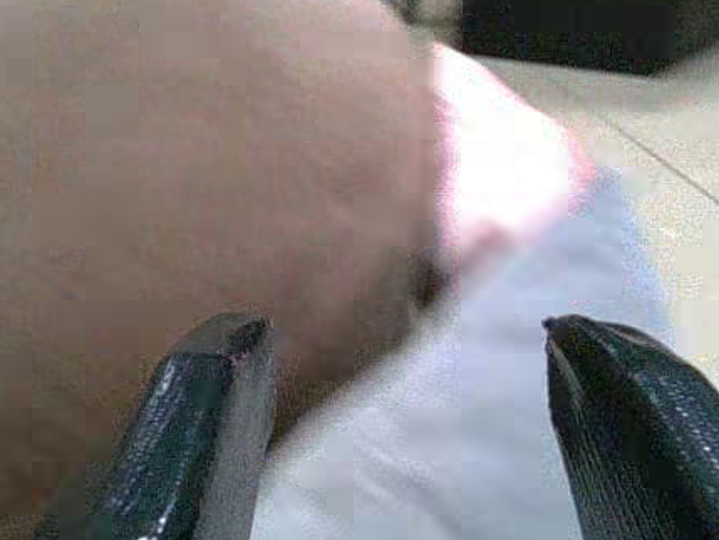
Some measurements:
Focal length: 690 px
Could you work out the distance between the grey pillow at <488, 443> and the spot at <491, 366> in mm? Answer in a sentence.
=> I'd say 30mm.
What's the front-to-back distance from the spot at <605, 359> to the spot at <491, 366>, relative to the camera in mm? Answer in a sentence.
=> The spot at <491, 366> is 127mm farther back.
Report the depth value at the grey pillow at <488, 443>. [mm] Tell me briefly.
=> 185mm, roughly.
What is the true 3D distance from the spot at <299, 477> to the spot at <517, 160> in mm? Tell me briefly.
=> About 228mm, straight-line.
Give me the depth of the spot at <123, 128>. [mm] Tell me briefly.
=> 265mm from the camera.
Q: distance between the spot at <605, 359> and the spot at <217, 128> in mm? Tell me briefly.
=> 224mm
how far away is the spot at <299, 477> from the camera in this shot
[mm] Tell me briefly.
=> Roughly 182mm.
